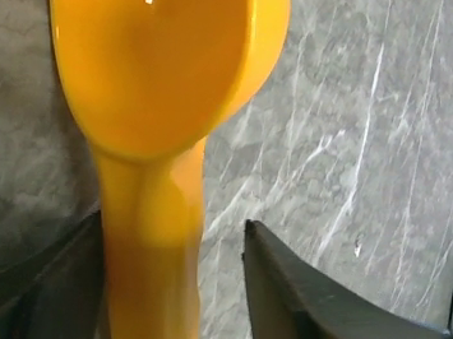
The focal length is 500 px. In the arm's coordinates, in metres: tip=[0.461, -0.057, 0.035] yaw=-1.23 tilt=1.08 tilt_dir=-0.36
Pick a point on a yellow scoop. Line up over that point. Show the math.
Yellow scoop: at (146, 57)
Spot straight below the gripper: (127, 217)
Offset right in the picture ~ -0.022 m (as if seen from straight overhead; perspective puts the point's pixel right of the landing spot)
Offset up in the picture ~ 0.048 m
Picture right, in the arm's axes = (cos(yaw), sin(yaw)) = (cos(-1.23), sin(-1.23)) = (0.334, -0.942)
Picture up, in the arm's axes = (-sin(yaw), cos(yaw)) = (0.942, 0.334)
Move = offset right * picture right + offset up * picture up = -0.022 * (0.334, -0.942) + 0.048 * (0.942, 0.334) = (0.038, 0.037) m
Target = tip + move = (0.461, -0.057) + (0.038, 0.037) = (0.499, -0.020) m
Length of the move = sqrt(0.038**2 + 0.037**2) = 0.053 m
Lined up before the move (within 0.02 m)? 0.053 >= 0.02, so no
